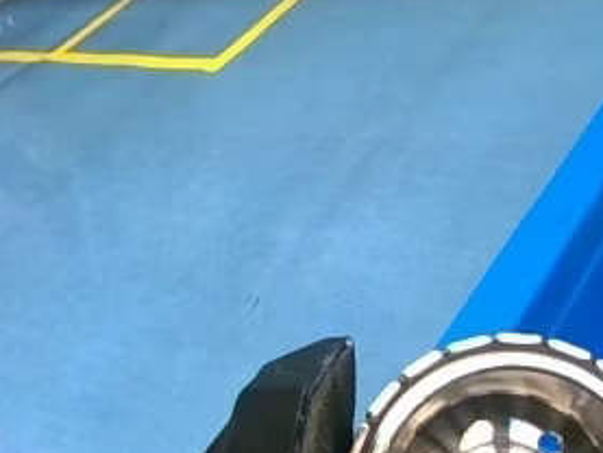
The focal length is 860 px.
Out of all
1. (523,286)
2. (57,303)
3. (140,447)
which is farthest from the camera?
(57,303)

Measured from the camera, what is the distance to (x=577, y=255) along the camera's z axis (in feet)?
0.562

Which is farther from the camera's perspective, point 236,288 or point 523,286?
point 236,288

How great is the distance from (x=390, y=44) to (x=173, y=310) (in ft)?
0.697

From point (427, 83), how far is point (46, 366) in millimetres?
218

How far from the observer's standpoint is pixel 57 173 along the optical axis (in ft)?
1.608

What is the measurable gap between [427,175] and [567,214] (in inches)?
7.41

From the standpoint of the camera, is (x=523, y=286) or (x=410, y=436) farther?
(x=523, y=286)

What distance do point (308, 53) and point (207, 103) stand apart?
65 mm

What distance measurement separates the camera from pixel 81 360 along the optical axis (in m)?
0.342

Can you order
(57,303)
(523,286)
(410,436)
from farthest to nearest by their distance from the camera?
(57,303), (523,286), (410,436)

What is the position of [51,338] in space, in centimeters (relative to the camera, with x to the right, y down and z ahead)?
(-10.0, 4.6, 36.2)

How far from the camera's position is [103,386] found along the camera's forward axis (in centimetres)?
32.5

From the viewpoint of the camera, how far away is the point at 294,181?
39.3 centimetres

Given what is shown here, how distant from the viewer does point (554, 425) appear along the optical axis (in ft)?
0.292

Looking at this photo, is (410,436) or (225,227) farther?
(225,227)

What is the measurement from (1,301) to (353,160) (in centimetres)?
16.9

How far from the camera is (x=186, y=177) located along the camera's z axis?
0.433 meters

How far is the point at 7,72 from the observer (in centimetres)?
66.2

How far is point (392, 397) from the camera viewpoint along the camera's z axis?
0.091 meters

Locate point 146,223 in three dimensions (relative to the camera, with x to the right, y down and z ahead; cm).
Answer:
(-7.0, -0.1, 40.9)

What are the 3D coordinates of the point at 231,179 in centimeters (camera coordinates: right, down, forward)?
(-3.2, -2.2, 41.5)

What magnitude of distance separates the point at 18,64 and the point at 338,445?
2.093 feet
